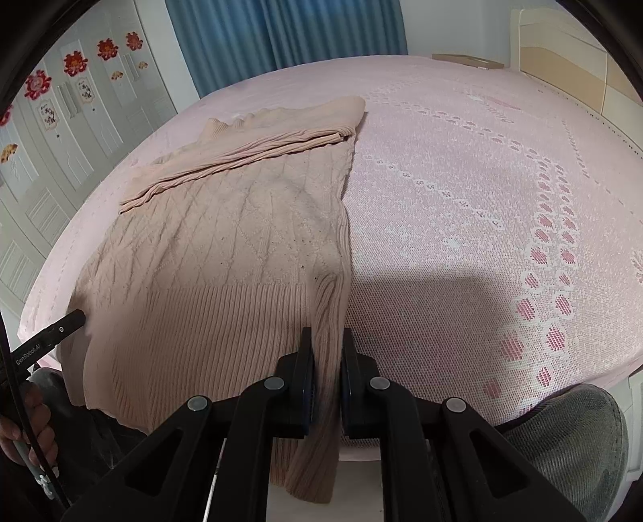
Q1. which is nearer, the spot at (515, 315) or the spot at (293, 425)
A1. The closer one is the spot at (293, 425).

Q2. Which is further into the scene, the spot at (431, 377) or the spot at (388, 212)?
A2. Farther: the spot at (388, 212)

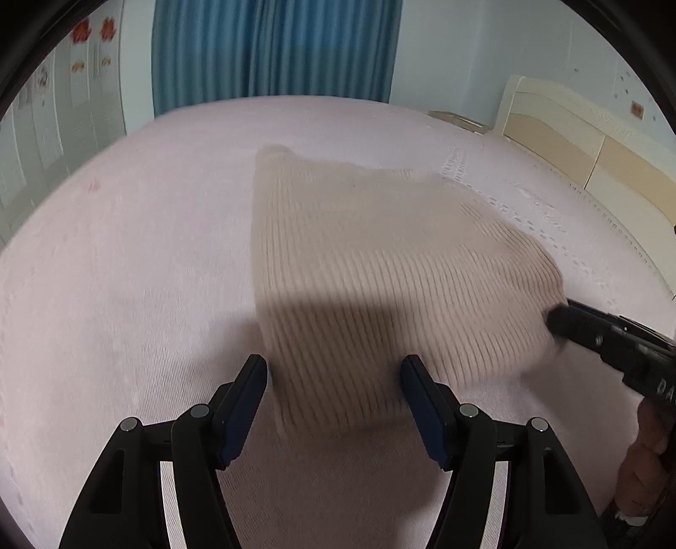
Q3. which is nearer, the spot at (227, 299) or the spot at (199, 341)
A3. The closer one is the spot at (199, 341).

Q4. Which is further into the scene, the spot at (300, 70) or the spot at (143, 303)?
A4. Farther: the spot at (300, 70)

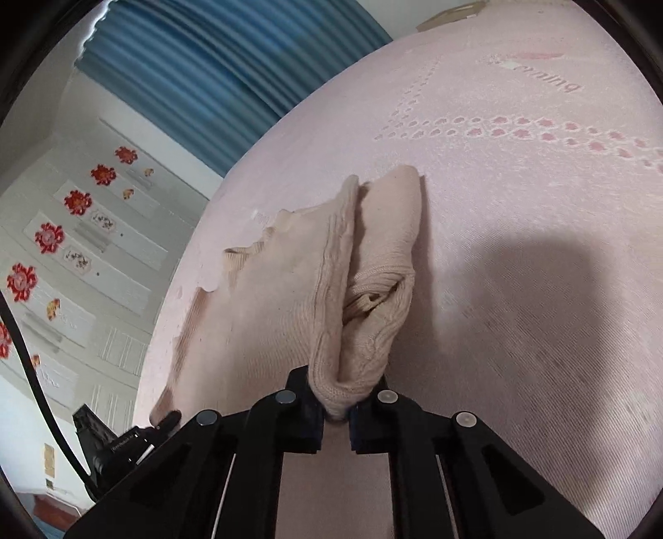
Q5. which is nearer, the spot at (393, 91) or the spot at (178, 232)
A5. The closer one is the spot at (393, 91).

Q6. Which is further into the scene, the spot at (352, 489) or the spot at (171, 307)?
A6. Farther: the spot at (171, 307)

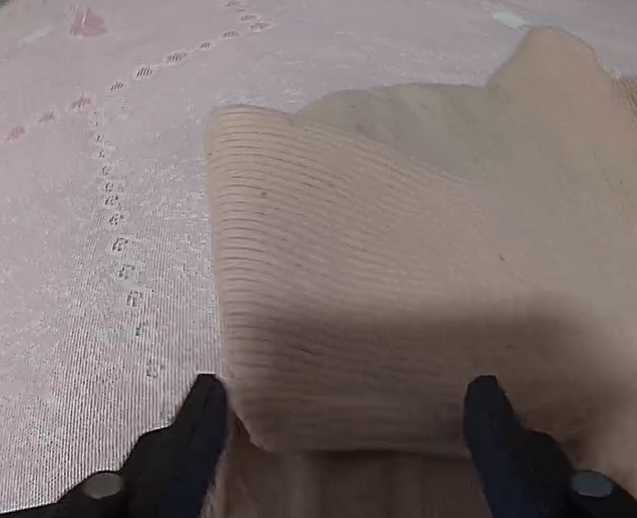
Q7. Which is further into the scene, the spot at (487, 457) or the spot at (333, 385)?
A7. Farther: the spot at (333, 385)

